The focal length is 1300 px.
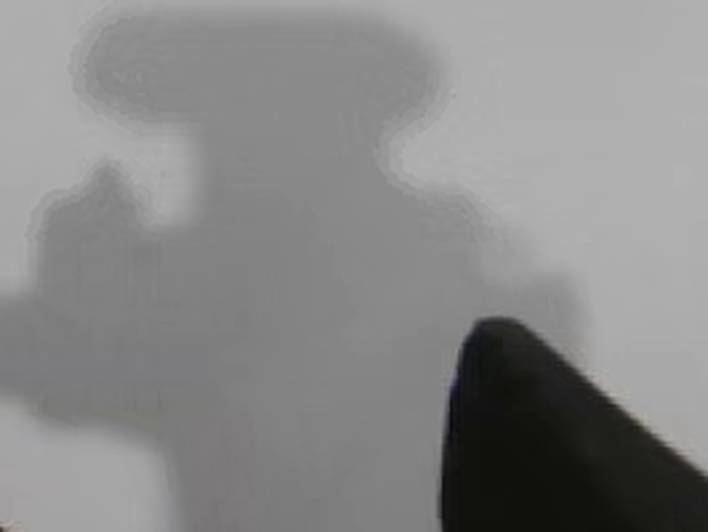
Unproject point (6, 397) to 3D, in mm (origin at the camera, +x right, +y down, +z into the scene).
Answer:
(-81, 31, 303)

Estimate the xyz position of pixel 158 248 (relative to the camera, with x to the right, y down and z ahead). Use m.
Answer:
(-0.047, -0.004, 0.314)

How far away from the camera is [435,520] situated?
0.312 metres

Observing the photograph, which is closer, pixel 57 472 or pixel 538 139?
pixel 57 472

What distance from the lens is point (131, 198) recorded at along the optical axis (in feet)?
1.036

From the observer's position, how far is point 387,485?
0.312m

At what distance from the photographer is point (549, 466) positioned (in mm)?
99

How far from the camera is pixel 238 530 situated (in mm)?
305

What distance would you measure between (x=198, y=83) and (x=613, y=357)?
0.119 meters

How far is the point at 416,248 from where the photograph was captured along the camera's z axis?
12.71 inches

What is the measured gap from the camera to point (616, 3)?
343mm

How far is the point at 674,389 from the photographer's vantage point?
0.325 meters

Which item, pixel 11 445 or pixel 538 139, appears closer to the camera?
pixel 11 445

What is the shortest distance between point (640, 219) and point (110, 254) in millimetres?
129

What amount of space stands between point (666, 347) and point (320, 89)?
102 mm

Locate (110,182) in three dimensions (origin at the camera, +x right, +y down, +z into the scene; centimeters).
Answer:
(-5.9, -2.0, 31.6)

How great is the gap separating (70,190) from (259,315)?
0.055 metres

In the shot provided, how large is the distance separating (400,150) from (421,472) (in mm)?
77

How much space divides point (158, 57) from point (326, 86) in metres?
0.043

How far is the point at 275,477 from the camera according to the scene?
0.308 m
